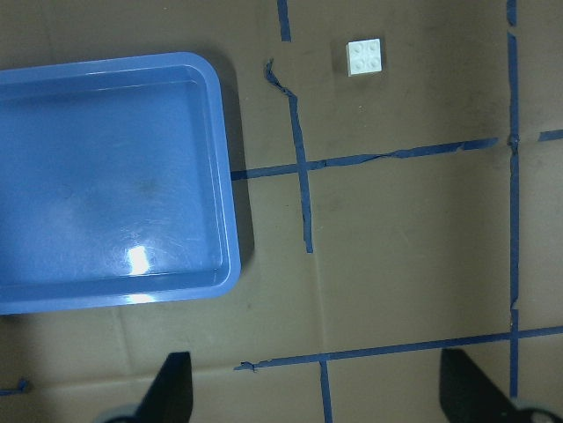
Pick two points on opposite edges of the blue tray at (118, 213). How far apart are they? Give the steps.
Physical span ≈ 26.4 cm
Opposite edges: (101, 61), (121, 304)
Span in pixels = √((121 - 101)² + (304 - 61)²) = 244 px
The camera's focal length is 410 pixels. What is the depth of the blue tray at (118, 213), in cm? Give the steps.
Distance = focal length · physical span / span in pixels = 410 · 26.4 / 244 = 44.4 cm
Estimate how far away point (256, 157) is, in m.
0.462
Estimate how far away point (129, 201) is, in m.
0.473
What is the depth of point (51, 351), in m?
0.516
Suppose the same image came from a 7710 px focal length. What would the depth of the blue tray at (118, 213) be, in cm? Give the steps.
Distance = focal length · physical span / span in pixels = 7710 · 26.4 / 244 = 834.2 cm
